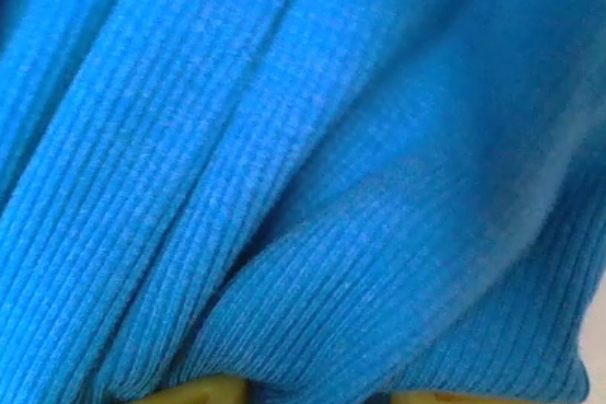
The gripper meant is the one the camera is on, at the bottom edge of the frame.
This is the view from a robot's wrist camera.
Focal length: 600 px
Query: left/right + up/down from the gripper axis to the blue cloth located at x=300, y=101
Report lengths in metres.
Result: 0.003 metres left, then 0.050 metres up
